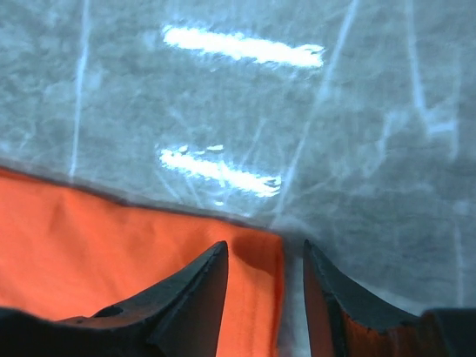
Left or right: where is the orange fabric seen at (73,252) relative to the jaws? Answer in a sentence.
Horizontally, the orange fabric seen at (73,252) is offset from the gripper to the left.
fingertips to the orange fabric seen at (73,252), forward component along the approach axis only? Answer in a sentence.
The fingertips would draw level with the orange fabric seen at (73,252) after a forward move of 1.2 inches.
